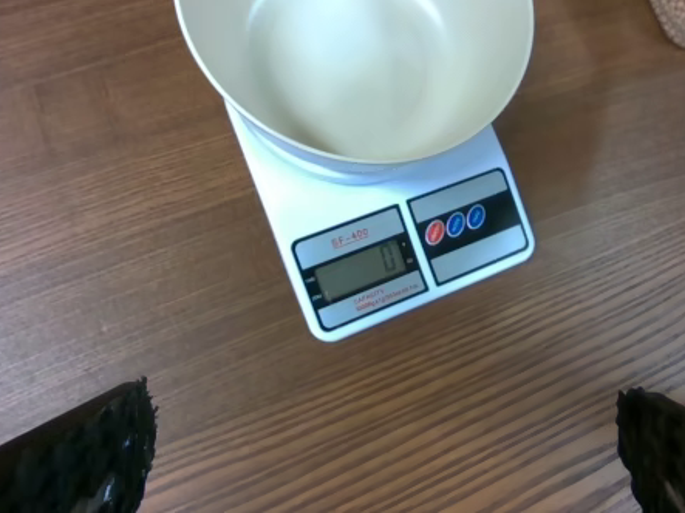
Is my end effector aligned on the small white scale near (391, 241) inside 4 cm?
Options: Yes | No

No

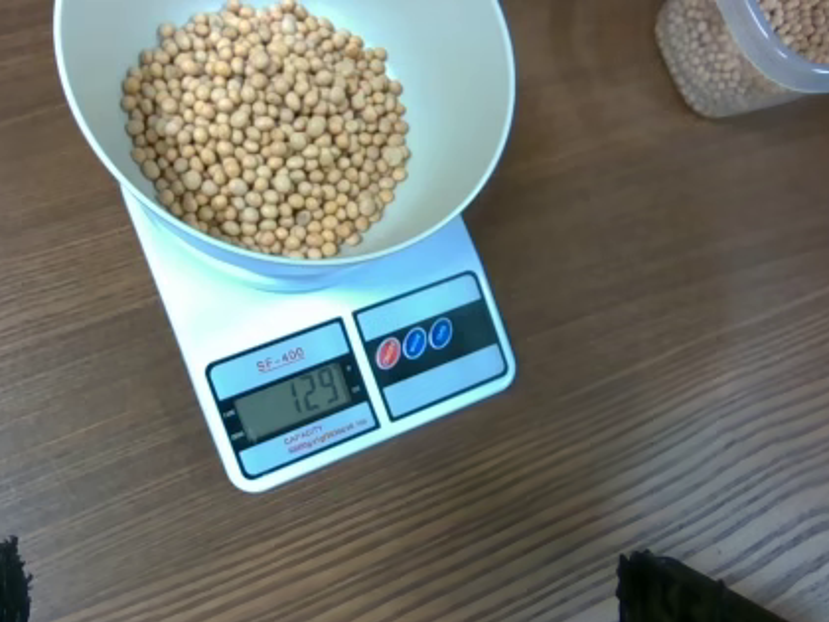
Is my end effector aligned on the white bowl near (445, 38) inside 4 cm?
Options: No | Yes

No

